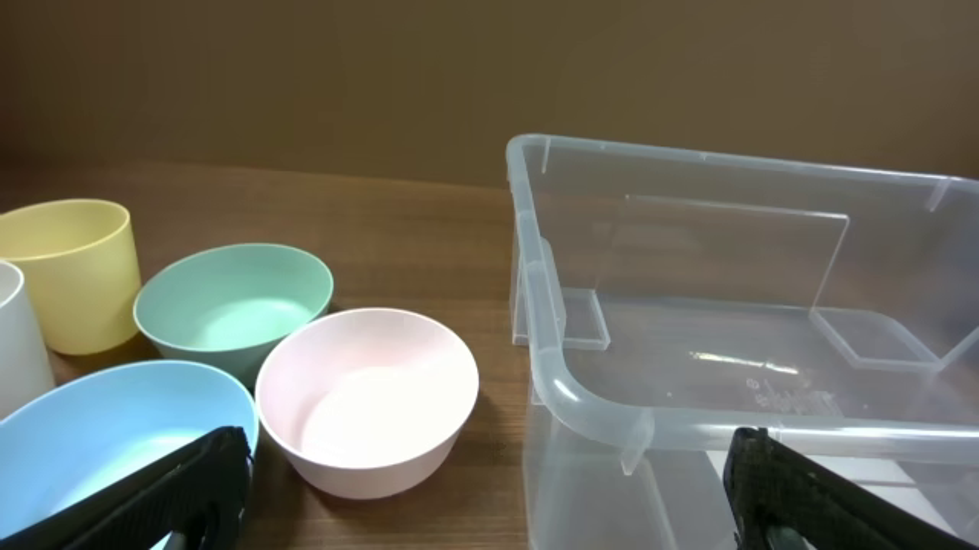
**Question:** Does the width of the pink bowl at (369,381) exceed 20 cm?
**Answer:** No

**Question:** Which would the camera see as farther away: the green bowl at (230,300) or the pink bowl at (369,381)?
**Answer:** The green bowl is deeper.

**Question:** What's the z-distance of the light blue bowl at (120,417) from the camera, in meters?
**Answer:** Somewhere near 0.26 m.

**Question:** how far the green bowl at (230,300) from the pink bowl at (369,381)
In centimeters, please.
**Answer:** About 14 cm apart.

